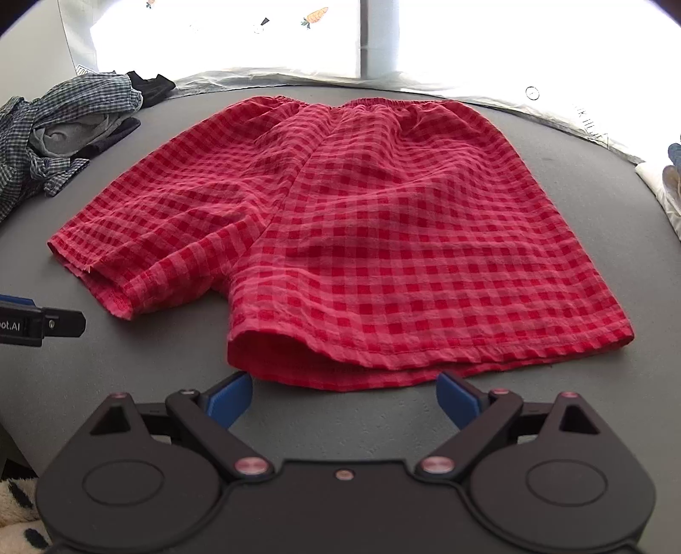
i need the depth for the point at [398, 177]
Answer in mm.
280 mm

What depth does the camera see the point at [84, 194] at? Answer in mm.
329 mm

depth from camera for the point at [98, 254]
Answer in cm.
23.0 cm

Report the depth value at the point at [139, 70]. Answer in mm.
599 mm

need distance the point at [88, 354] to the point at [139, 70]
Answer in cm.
92.7 cm

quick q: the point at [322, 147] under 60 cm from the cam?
Yes

